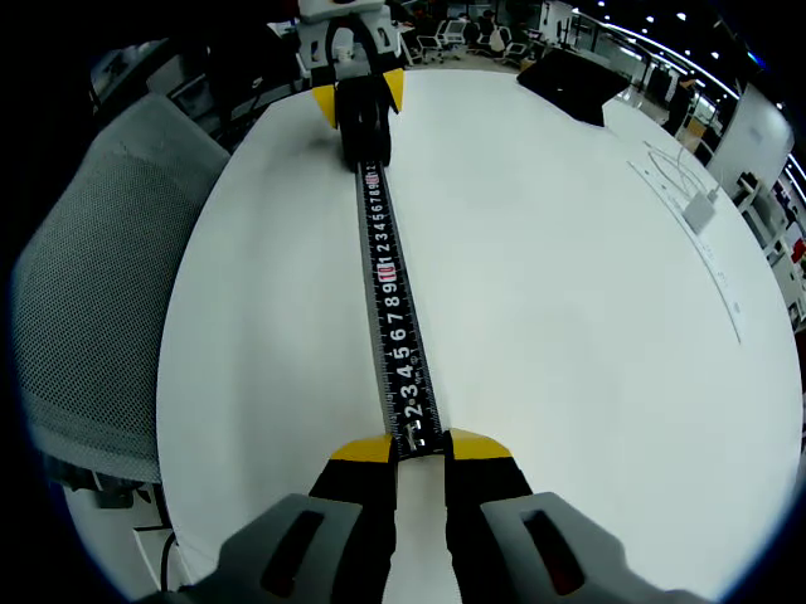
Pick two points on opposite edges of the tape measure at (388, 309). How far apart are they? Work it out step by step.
Actual size ≈ 2.6 cm
Endpoints: (369, 313), (414, 304)
Size in pixels = √((414 − 369)² + (313 − 304)²) = 46 px
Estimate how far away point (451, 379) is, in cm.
14.0
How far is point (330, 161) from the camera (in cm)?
24.0
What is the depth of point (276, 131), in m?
0.31
